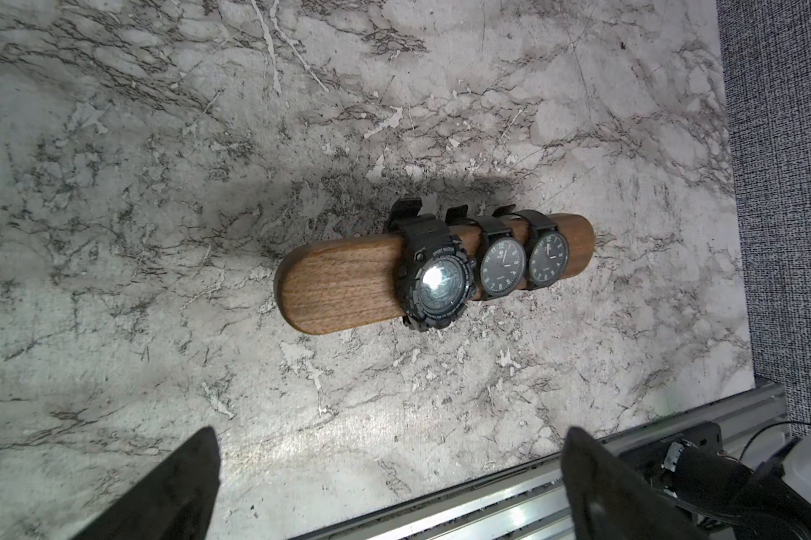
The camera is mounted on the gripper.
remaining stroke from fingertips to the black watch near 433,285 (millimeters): 114
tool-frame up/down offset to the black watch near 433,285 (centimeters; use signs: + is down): 2.5
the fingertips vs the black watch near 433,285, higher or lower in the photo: lower
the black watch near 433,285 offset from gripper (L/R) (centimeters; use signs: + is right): 3.0
